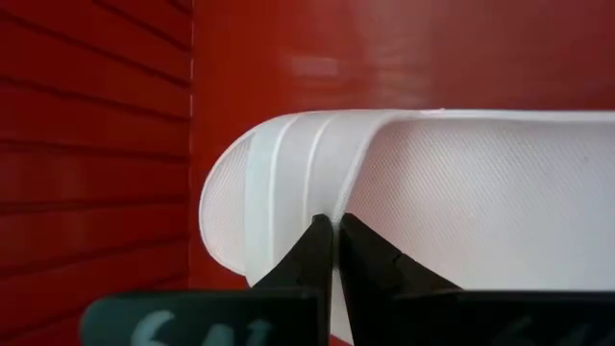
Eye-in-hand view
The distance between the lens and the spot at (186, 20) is 26.7 centimetres.
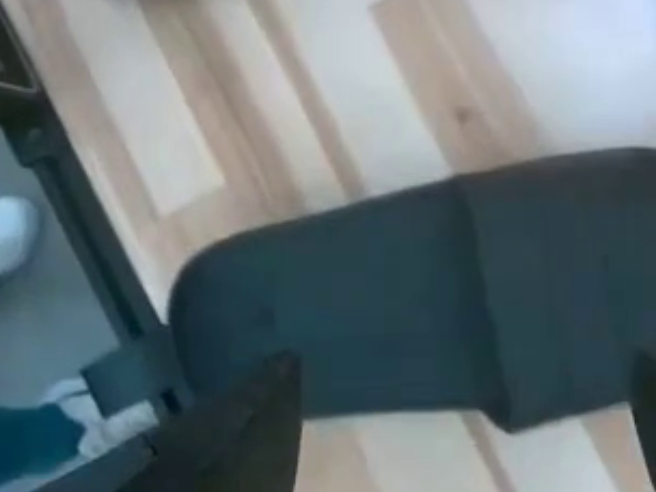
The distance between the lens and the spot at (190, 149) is 30.9 centimetres.
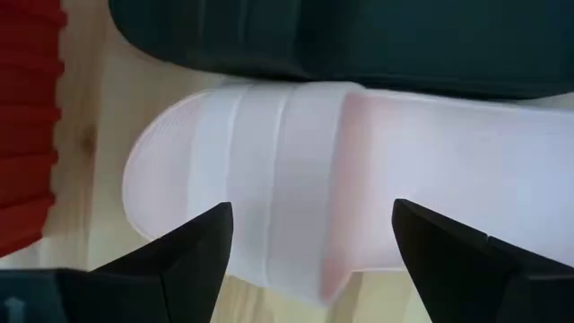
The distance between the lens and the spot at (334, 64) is 14.4 centimetres.
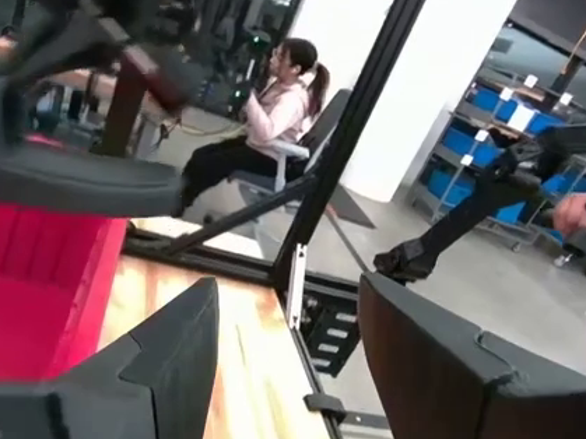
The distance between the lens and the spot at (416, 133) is 513.1 centimetres.
